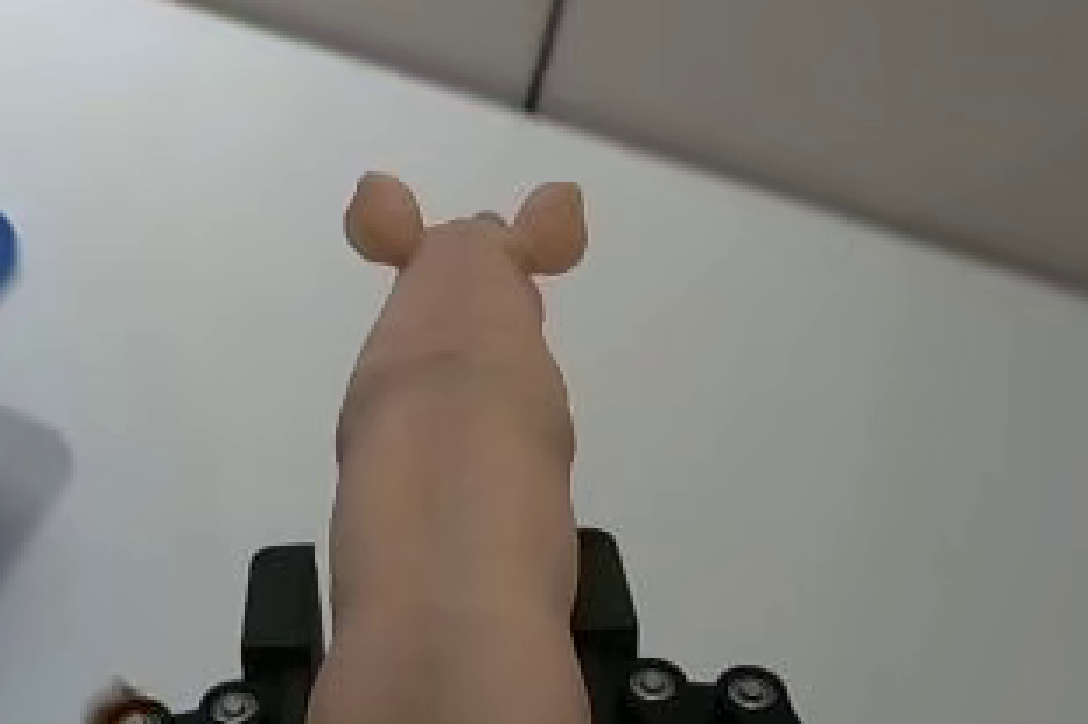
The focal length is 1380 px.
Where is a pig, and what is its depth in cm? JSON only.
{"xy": [449, 718], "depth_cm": 13.7}
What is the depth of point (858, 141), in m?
0.47
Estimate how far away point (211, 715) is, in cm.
14.7
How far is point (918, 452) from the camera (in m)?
0.39
